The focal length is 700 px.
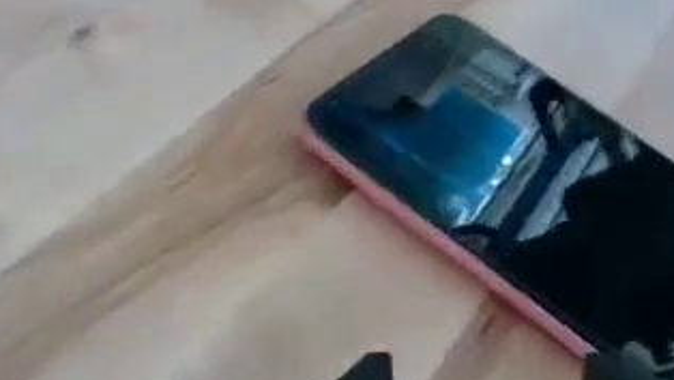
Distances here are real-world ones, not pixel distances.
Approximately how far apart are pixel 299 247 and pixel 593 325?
0.234 feet

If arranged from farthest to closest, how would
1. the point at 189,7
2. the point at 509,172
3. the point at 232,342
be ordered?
the point at 189,7, the point at 509,172, the point at 232,342

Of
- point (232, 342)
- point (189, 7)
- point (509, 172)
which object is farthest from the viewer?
point (189, 7)

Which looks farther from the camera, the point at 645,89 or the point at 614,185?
the point at 645,89

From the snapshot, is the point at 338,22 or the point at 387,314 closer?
the point at 387,314

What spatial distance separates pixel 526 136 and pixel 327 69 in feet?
0.197

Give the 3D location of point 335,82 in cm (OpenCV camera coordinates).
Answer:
(0.1, -3.0, 20.3)

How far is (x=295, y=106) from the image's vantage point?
0.639 ft

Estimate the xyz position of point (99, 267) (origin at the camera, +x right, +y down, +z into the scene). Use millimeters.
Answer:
(-51, 17, 159)

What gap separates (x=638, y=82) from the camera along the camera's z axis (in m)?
0.220

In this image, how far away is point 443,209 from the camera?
168 millimetres

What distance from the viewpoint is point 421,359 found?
5.97 inches

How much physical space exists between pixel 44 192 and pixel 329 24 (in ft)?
0.310

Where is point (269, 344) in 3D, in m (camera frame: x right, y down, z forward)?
(-0.014, 0.033, 0.151)

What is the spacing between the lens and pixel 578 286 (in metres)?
0.158

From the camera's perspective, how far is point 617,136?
19.1 cm

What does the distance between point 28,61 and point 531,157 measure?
0.432 ft

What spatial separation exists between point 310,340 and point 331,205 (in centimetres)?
3.8

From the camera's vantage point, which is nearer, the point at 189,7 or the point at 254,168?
the point at 254,168

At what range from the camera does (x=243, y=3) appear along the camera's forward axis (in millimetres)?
219

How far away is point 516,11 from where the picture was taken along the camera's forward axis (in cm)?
23.3

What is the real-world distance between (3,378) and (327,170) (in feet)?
0.281

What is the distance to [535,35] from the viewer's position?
228mm
